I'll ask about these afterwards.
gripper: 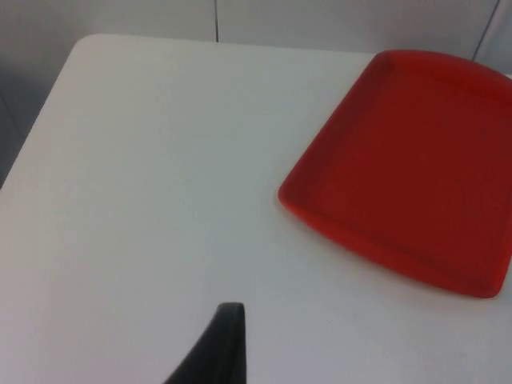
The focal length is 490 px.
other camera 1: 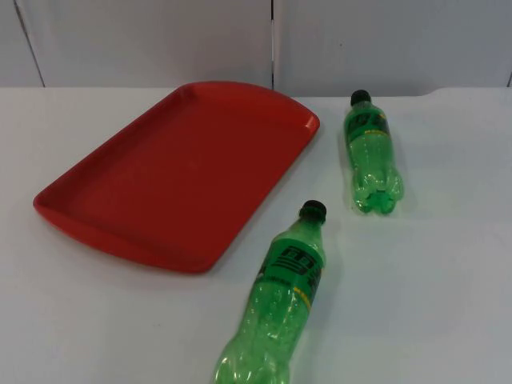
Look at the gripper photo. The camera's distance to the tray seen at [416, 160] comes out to 62.1 cm.
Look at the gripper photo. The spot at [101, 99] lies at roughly 67.2 cm from the camera.
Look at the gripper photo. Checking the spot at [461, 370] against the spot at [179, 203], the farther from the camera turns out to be the spot at [179, 203].
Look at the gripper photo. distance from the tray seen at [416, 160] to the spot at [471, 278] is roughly 17.1 cm
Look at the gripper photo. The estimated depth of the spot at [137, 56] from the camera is 73.2 cm.
